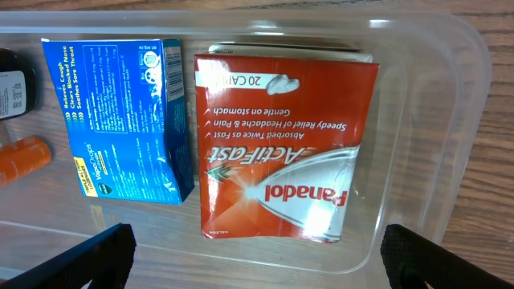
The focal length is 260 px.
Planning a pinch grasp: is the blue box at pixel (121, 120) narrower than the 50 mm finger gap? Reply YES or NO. NO
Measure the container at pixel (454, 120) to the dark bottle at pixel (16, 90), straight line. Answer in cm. 30.8
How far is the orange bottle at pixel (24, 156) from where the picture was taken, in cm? 21.3
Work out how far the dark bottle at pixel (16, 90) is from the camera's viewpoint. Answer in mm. 192
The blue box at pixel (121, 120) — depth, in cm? 16.8
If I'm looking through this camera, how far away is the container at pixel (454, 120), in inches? 6.5
